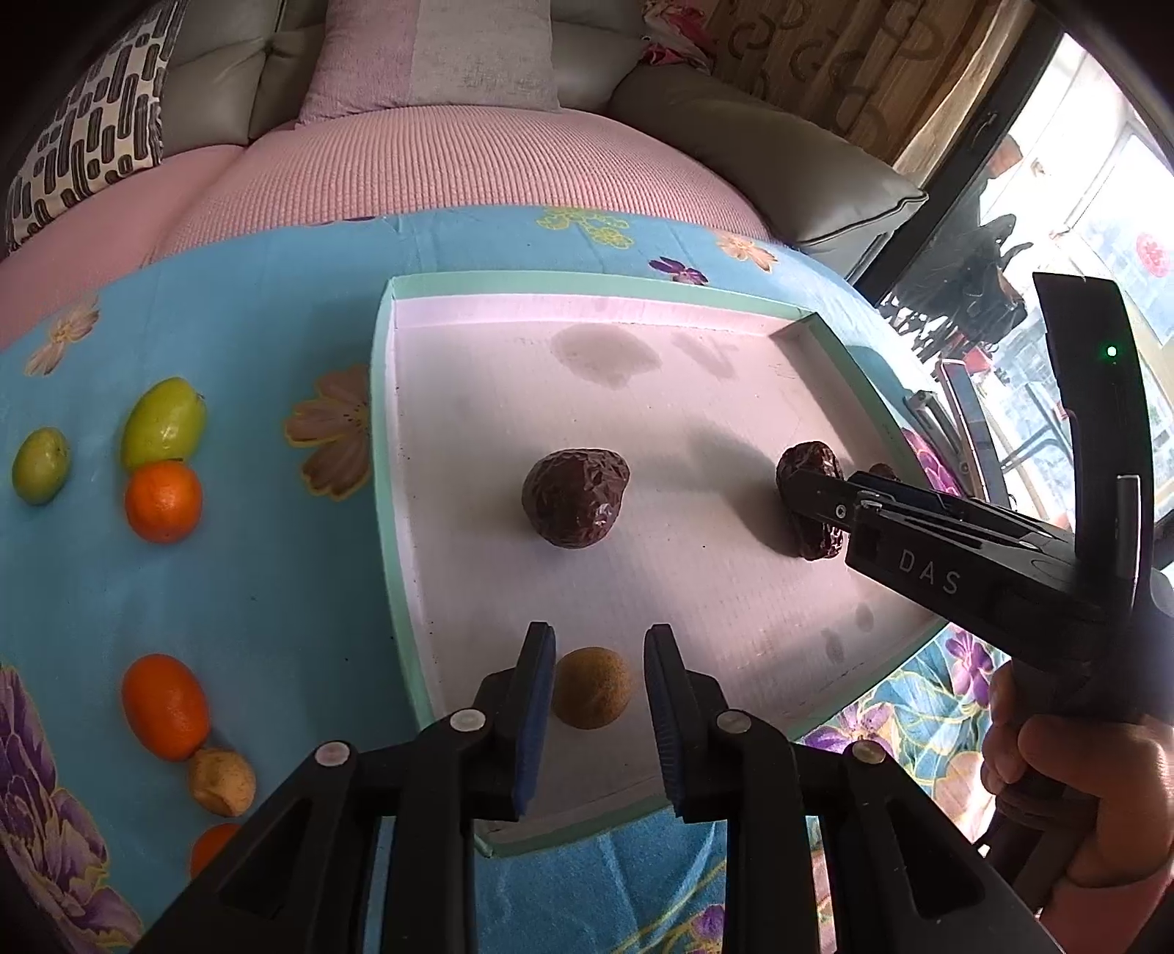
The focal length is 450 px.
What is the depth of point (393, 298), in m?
0.175
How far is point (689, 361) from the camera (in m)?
0.245
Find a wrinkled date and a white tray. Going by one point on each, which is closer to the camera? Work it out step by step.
Wrinkled date: pixel (572, 494), depth: about 14.6 cm
White tray: pixel (706, 382), depth: about 24.0 cm
Comparison: 14.6 < 24.0
Answer: wrinkled date
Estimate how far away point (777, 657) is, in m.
0.172
